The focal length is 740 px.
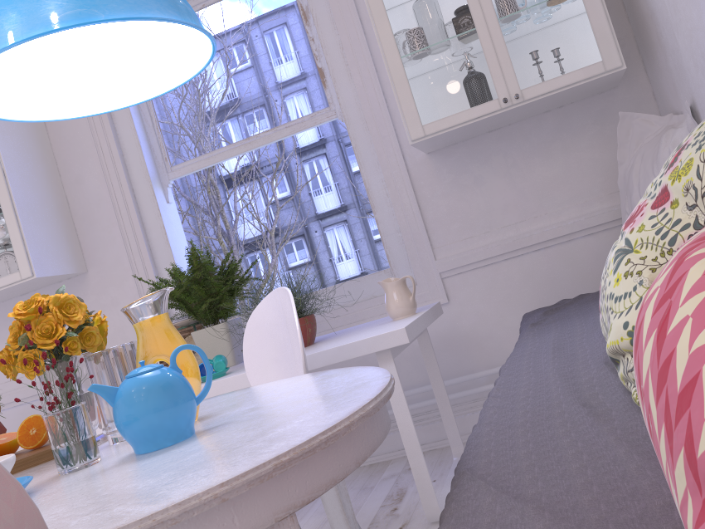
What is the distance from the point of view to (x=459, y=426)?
3225mm

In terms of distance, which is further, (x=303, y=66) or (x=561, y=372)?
(x=303, y=66)

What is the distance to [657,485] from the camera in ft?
2.71

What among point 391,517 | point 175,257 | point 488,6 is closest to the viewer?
point 391,517

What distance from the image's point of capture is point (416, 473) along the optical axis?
7.54 ft

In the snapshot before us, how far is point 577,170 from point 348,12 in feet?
4.00

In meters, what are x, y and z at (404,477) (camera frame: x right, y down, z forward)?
(0.20, 0.84, 2.93)

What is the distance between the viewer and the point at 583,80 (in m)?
2.66

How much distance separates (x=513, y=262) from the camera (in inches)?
124

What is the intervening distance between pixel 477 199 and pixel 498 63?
64 cm

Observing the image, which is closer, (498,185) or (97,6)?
(97,6)

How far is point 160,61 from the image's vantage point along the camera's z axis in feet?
6.16

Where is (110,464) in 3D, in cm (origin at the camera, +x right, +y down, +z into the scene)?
(-40, 33, 121)

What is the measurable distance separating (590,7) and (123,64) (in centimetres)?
168

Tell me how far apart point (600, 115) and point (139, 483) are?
258cm

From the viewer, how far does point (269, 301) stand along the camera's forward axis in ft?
6.96

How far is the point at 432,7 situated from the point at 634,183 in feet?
3.29

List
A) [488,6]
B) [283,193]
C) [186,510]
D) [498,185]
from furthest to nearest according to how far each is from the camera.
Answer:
1. [283,193]
2. [498,185]
3. [488,6]
4. [186,510]

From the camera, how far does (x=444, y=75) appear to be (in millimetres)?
2779

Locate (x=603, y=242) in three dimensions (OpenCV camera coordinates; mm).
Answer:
(1034, -93, 3043)

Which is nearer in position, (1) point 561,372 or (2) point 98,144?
(1) point 561,372

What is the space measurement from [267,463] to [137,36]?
136 cm

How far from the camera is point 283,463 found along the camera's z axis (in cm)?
87
